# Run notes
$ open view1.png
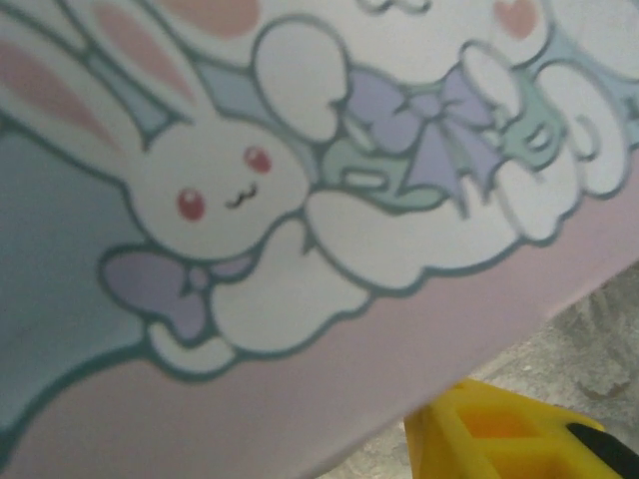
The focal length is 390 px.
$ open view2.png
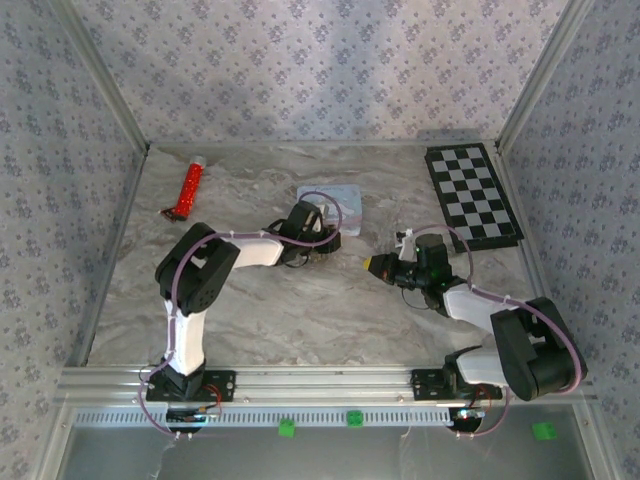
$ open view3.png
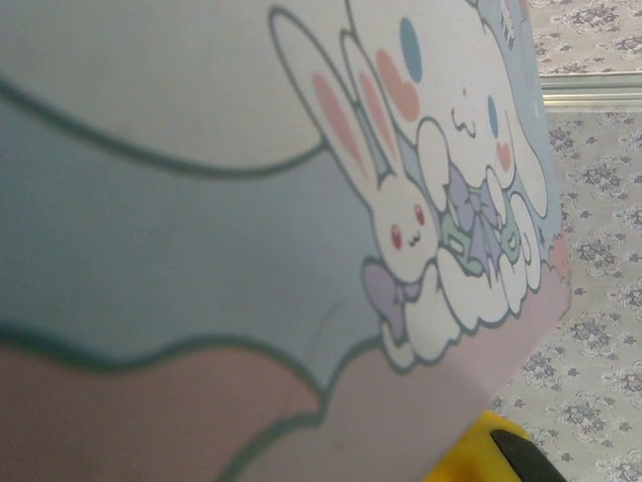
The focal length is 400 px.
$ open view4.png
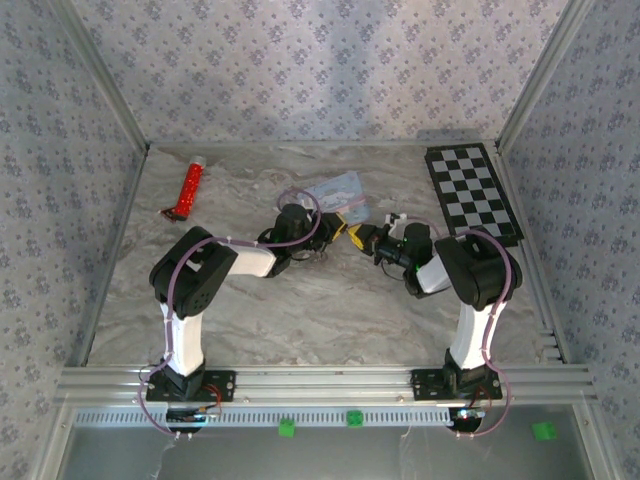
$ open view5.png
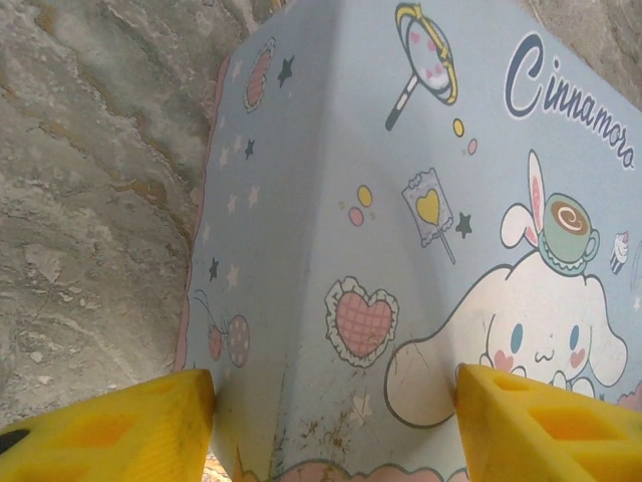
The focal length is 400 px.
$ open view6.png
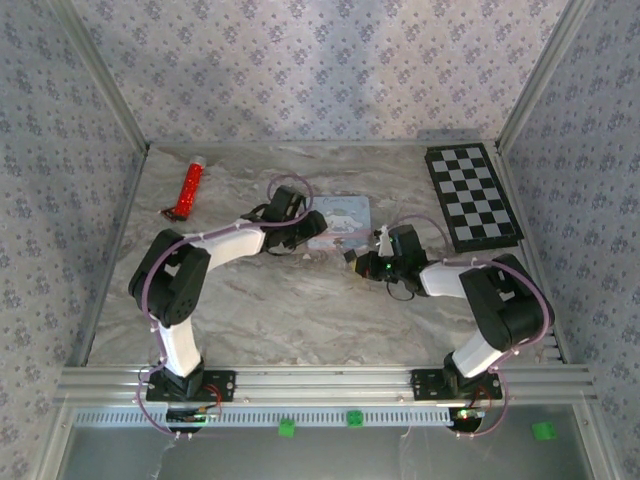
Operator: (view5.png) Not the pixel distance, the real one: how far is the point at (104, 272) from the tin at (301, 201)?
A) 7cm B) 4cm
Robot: A
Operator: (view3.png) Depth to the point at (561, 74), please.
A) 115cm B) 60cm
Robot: B
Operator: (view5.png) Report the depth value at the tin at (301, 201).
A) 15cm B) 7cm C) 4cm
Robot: B
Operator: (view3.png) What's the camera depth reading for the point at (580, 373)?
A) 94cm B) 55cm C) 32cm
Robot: B
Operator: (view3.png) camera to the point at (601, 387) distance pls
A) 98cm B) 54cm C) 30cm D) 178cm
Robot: B
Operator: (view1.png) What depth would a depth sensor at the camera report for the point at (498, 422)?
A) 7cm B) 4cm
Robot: A
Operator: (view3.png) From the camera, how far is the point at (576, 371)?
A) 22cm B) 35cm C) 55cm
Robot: C
